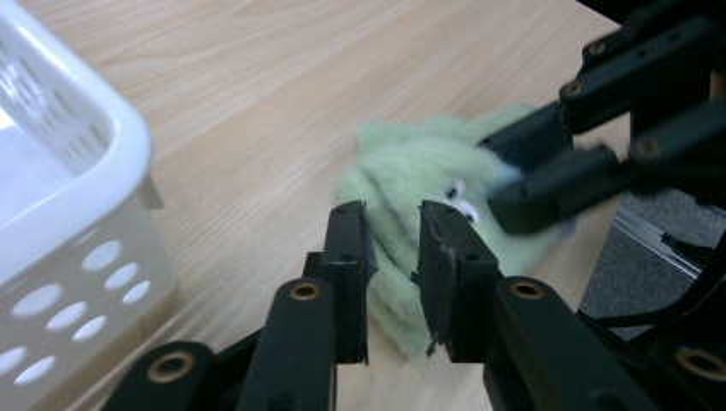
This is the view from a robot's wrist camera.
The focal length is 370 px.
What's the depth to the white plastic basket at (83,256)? The camera is 83 mm from the white plastic basket at (83,256).
